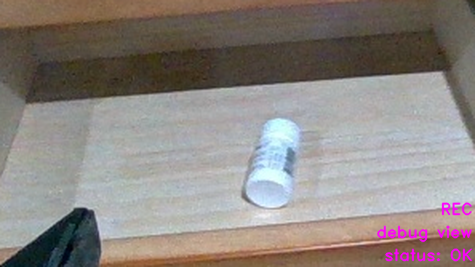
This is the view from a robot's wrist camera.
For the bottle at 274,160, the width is 0.026 m.
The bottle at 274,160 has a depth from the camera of 0.402 m.
